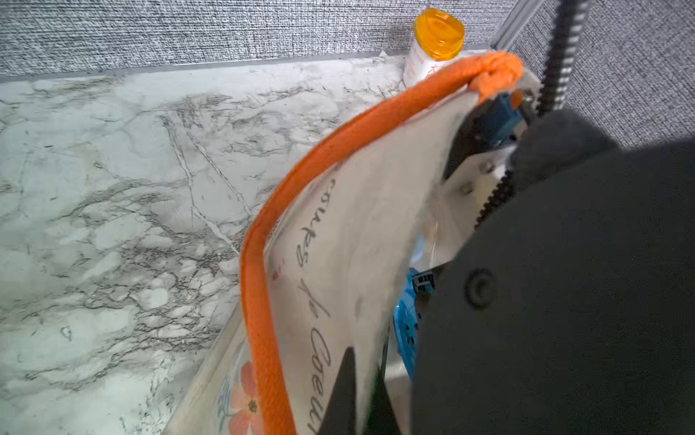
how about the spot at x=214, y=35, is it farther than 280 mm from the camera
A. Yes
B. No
A
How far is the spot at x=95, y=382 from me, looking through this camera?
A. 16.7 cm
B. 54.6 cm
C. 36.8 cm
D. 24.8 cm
D
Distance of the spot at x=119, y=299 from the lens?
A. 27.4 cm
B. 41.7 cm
A
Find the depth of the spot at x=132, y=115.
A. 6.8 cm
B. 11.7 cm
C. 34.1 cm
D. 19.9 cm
C
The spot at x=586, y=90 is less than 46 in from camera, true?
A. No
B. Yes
B
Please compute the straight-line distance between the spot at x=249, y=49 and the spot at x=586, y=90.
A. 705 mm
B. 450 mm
A
